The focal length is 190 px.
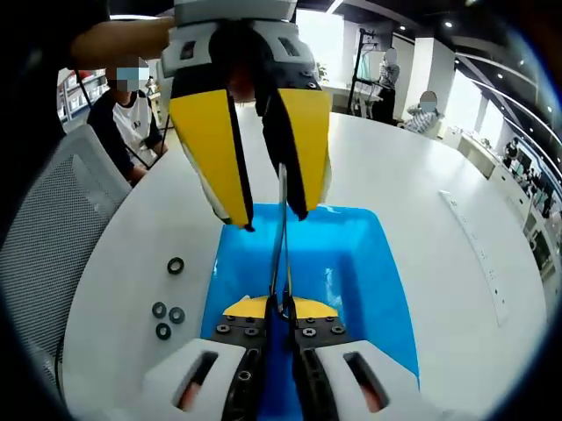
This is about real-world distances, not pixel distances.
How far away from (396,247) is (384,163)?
0.218 m

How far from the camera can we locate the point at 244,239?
0.528 feet

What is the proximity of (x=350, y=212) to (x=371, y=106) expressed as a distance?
7.512ft

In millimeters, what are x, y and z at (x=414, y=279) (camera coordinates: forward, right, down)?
(154, 143, 70)

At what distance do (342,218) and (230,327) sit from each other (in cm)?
11.9

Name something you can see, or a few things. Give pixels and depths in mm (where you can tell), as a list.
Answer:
- thin metal tweezers [281,228]
- container [351,264]: 161 mm
- mesh chair [61,228]

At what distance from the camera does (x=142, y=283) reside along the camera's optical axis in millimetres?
136

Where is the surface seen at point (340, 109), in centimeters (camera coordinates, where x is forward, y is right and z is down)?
(233.8, 85.8, -156.3)

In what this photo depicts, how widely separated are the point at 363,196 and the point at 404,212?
0.221 feet

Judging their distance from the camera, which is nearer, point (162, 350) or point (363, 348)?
point (363, 348)

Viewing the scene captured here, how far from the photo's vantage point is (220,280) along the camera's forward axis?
4.26 inches

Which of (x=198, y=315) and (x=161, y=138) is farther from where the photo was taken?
(x=161, y=138)

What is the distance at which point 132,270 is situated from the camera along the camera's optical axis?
0.143m

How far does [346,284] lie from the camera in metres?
0.151

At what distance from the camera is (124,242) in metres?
0.165

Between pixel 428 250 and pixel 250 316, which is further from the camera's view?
pixel 428 250

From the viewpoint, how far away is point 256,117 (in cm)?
48.7

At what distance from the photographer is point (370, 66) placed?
1.126 m
